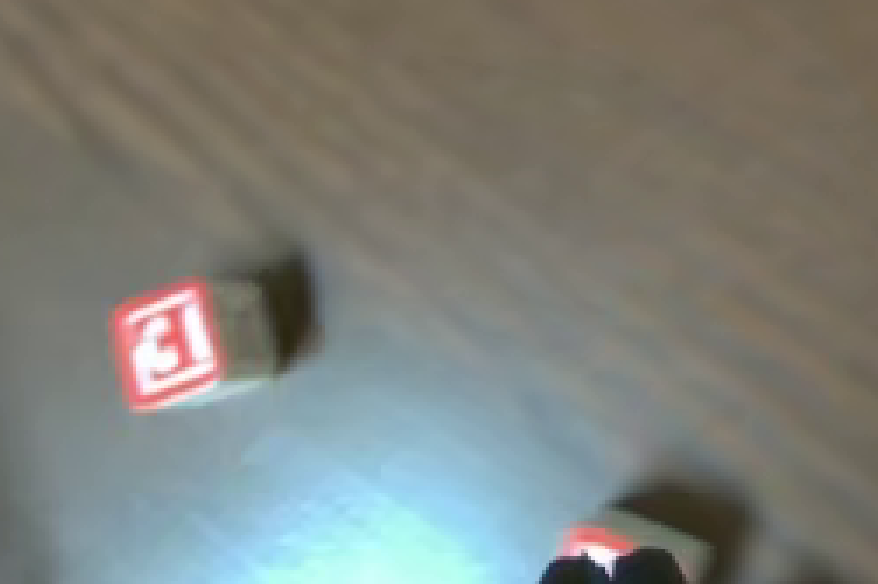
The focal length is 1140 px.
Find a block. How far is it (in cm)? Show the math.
Pixel: (197, 344)
Edge pixels: (116, 357), (271, 326)
Size in pixels = √((271 − 116)² + (357 − 326)²) = 158 px
True size ≈ 4.2 cm
Distance = focal length × true size ÷ size in pixels = 1140 × 4.2 ÷ 158 = 30.3 cm
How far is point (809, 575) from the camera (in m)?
0.291
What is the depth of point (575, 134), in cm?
31.9
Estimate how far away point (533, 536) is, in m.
0.311
